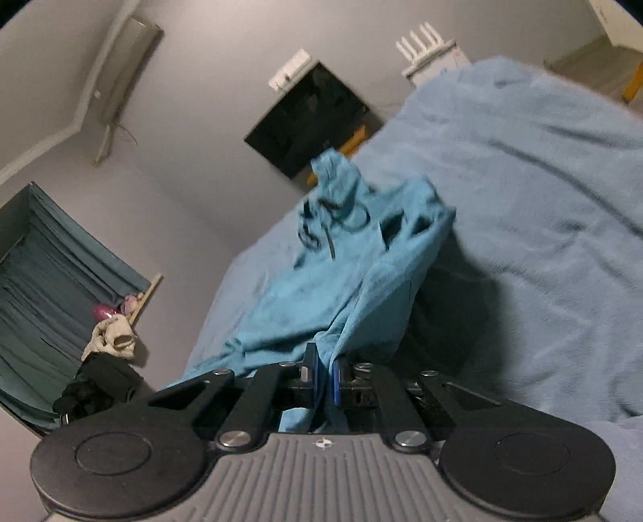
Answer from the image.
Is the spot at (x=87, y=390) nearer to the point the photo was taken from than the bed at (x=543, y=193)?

No

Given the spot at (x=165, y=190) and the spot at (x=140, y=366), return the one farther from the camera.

The spot at (x=165, y=190) is further away.

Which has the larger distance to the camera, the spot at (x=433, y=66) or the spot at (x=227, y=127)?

The spot at (x=227, y=127) is farther.

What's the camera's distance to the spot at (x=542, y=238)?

Estimated at 0.4 metres.

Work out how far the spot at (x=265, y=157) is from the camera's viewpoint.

Maybe 2.0 metres.

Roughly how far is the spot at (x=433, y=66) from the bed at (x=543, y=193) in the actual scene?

Around 1.5 metres, point to point.

